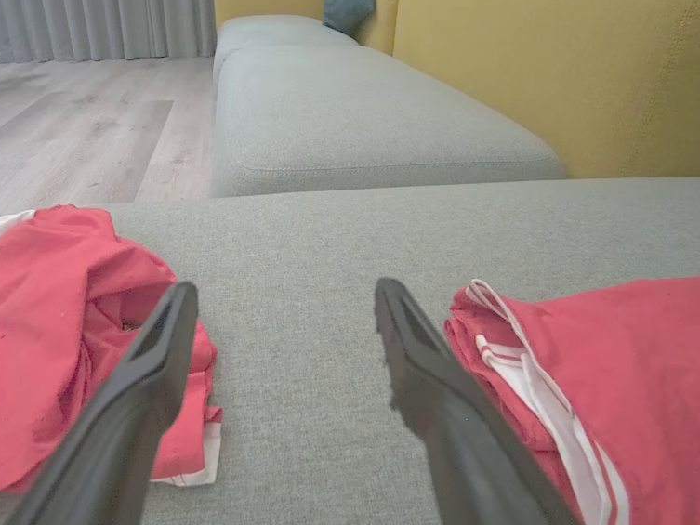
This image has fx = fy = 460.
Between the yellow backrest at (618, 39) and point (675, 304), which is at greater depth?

Of the pair the yellow backrest at (618, 39) and point (675, 304), the one farther out is the yellow backrest at (618, 39).

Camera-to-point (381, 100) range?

The z-distance from the camera to point (381, 100) is 86.7 cm.

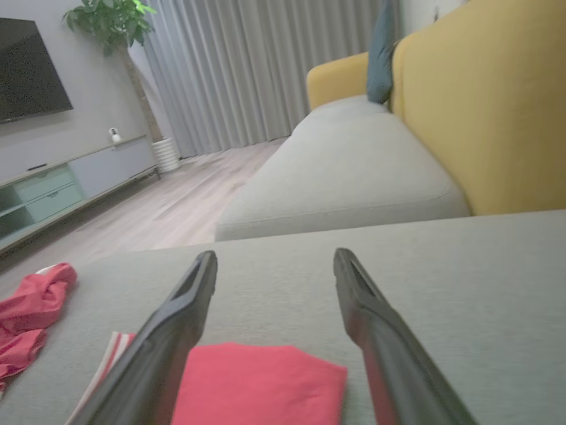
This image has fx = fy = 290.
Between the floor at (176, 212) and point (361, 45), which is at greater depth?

Of the pair the floor at (176, 212) and point (361, 45), the one farther out is point (361, 45).

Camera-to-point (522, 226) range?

The z-distance from the camera to point (522, 226) is 34.7 cm.

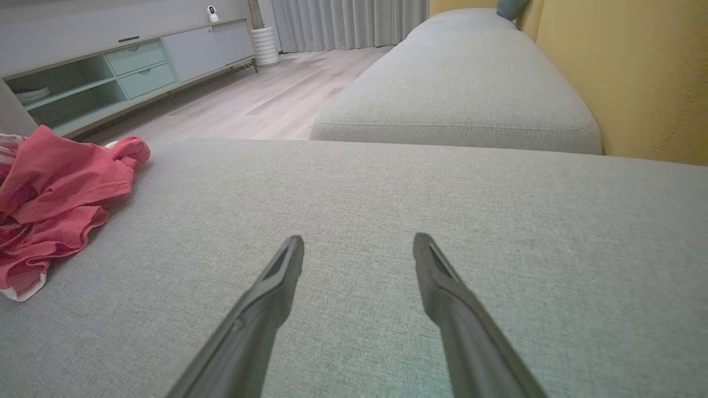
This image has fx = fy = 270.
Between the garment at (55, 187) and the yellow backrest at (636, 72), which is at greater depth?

Of the pair the garment at (55, 187) and the yellow backrest at (636, 72), the one farther out is the yellow backrest.

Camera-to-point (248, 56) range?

The z-distance from the camera to point (248, 56) is 271.0 cm.

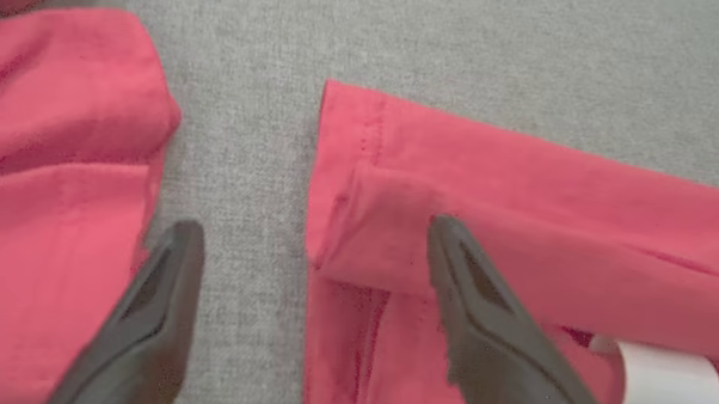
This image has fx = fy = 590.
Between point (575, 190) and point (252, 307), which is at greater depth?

Of the pair point (575, 190) and point (252, 307), the one farther out is point (575, 190).

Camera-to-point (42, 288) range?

The z-distance from the camera to point (42, 288) is 10.3 cm.

